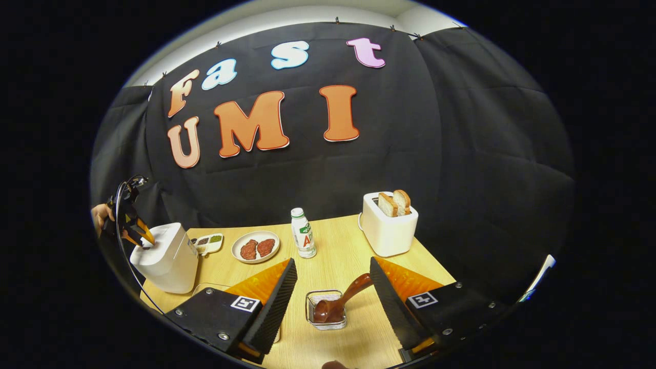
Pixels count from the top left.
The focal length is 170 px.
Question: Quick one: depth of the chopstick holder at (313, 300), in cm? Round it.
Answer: Roughly 30 cm.

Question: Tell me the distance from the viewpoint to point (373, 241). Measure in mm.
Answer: Around 455 mm.

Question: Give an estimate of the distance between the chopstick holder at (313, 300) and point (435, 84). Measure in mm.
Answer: Somewhere around 1128 mm.

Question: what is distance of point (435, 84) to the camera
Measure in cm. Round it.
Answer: It's 56 cm away.

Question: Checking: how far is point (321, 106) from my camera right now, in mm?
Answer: The depth is 604 mm.

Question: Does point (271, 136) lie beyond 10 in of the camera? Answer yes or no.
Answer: Yes

